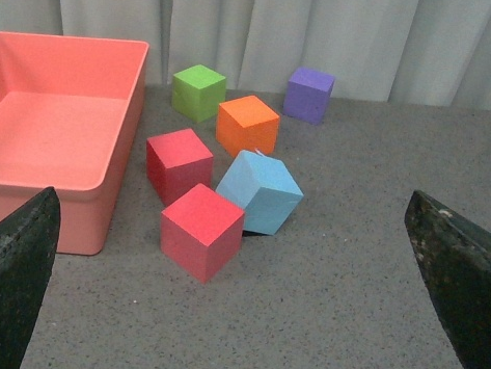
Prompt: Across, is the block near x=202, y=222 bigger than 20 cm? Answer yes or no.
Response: No.

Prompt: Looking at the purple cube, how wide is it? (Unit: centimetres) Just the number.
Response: 6.4

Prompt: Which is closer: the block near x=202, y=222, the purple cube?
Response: block

